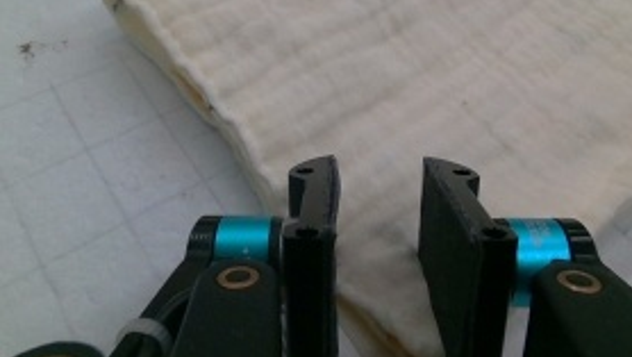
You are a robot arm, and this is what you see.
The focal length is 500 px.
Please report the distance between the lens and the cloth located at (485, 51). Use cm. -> 15.5 cm.
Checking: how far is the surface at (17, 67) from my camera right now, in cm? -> 14.0 cm.
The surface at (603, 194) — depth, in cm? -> 12.9 cm.
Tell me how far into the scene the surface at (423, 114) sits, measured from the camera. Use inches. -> 5.5 in.
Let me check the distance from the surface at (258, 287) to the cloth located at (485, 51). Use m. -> 0.121 m.
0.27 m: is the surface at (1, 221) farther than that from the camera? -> No.
